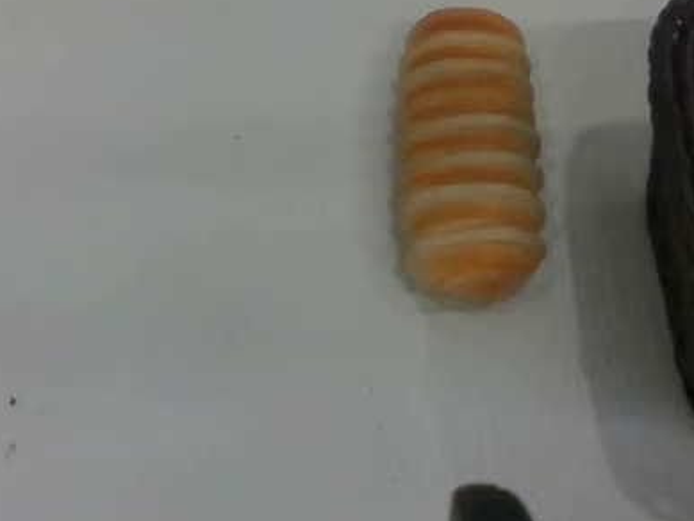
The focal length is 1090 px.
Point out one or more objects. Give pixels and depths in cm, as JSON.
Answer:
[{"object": "long bread", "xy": [470, 156], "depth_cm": 48.6}]

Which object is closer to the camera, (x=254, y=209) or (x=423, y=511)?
(x=423, y=511)

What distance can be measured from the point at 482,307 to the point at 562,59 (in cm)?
14.6

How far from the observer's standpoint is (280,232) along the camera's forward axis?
0.51 m

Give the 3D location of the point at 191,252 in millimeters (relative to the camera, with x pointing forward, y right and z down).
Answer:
(497, -71, -4)

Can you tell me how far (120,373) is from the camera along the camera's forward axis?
0.47m

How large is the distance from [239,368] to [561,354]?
142 mm

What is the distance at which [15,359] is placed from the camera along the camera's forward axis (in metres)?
0.47

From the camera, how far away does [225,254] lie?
49.8cm

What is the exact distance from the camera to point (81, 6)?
55.7 centimetres

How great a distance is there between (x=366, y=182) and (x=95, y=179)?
0.420ft

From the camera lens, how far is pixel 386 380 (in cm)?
47.5

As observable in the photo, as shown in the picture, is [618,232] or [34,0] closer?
[618,232]

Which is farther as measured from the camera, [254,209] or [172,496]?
[254,209]

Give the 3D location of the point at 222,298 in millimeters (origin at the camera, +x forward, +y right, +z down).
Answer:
(488, -56, 17)

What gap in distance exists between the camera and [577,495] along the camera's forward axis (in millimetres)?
458

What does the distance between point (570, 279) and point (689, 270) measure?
90mm

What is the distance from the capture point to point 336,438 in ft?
1.51
